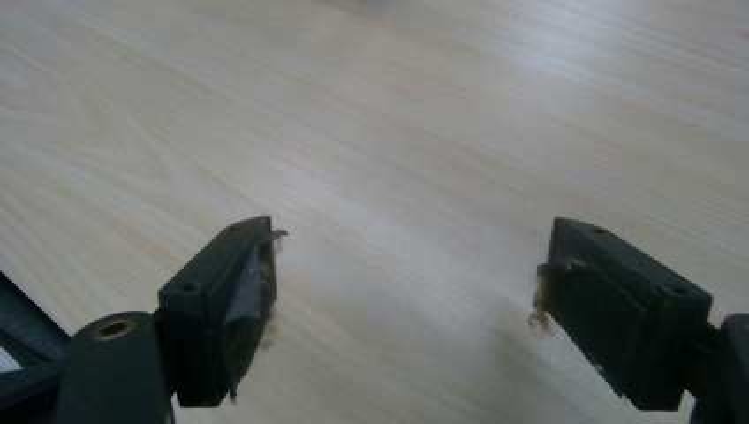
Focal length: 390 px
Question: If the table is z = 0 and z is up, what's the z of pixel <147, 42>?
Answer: It's 0.0 cm up.

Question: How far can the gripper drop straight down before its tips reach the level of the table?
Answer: I'd estimate 2.4 cm.

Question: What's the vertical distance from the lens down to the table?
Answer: The camera is at 12.7 cm.

